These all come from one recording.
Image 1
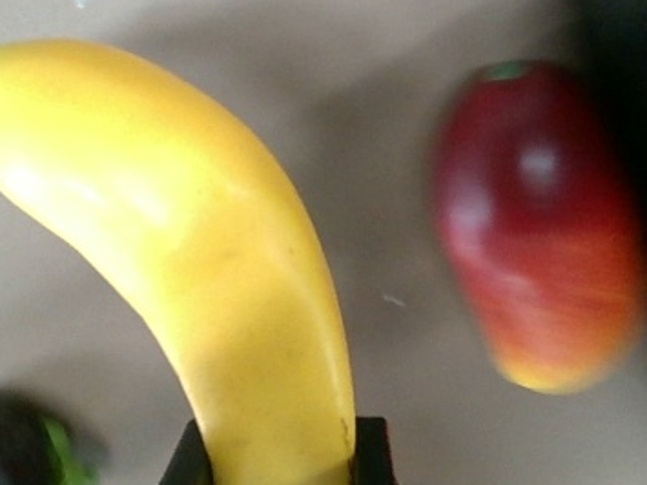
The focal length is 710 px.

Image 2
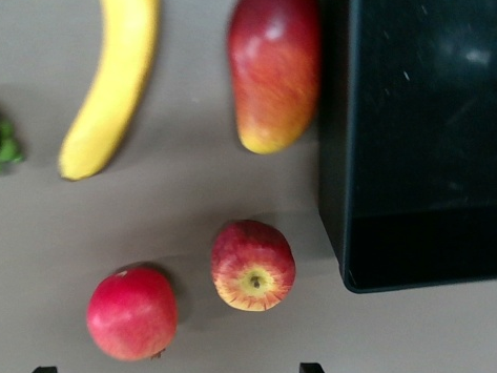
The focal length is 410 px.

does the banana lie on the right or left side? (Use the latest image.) left
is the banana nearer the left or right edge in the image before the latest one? left
